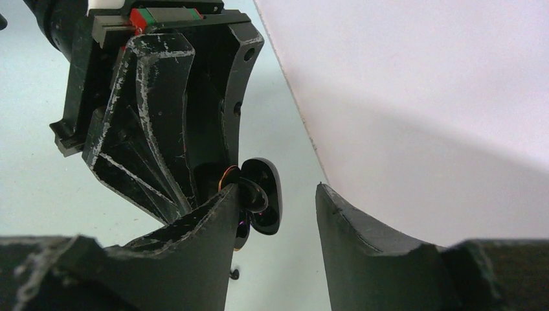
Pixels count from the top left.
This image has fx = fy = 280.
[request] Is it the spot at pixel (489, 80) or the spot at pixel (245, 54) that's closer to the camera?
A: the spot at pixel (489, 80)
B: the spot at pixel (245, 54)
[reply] B: the spot at pixel (245, 54)
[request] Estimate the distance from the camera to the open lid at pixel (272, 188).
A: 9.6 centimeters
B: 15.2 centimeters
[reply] B: 15.2 centimeters
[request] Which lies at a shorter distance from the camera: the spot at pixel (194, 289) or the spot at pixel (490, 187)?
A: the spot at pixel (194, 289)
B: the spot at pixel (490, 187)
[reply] A: the spot at pixel (194, 289)
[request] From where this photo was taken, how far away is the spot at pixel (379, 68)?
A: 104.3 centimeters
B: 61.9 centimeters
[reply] B: 61.9 centimeters
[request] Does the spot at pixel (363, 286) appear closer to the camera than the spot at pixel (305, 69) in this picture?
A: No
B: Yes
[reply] B: Yes
